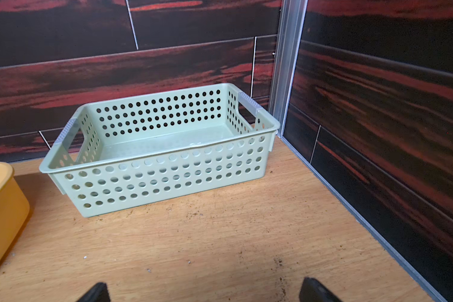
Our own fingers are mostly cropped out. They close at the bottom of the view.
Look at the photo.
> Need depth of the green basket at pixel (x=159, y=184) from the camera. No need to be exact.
28 centimeters
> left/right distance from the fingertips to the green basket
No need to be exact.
6 centimeters to the left
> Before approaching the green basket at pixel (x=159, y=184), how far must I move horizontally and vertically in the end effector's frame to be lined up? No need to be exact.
6 centimeters to the left and 5 centimeters down
